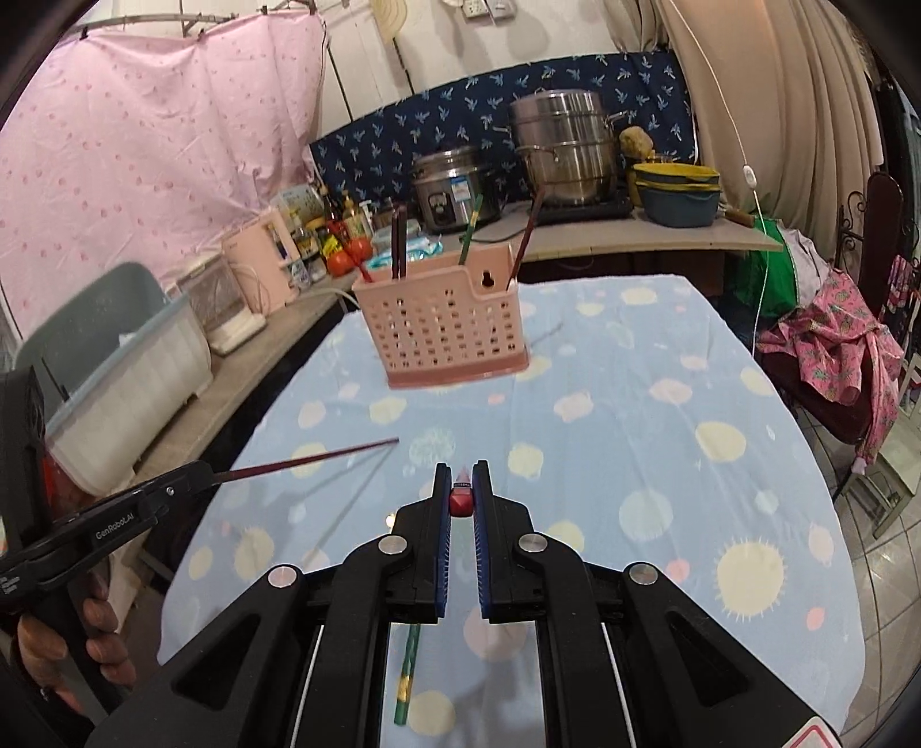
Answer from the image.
closest to lens, the blue cloth at (x=640, y=437) or the green chopstick at (x=468, y=237): The blue cloth
object width the pink holder: 7.0 in
spatial distance the green chopstick at (x=468, y=237) to the pink holder at (x=446, y=323): 4.1 in
